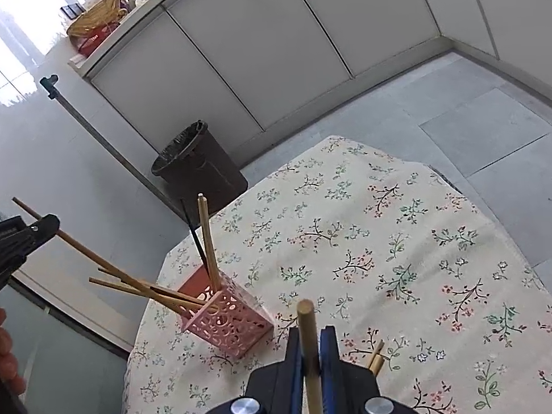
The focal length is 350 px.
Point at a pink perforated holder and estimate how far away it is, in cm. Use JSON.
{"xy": [231, 319], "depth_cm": 40.9}
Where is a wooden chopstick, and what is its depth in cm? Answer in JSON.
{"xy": [212, 270], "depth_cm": 36.4}
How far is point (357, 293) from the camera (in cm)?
40.2
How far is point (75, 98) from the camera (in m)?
0.923
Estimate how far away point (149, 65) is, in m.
1.036
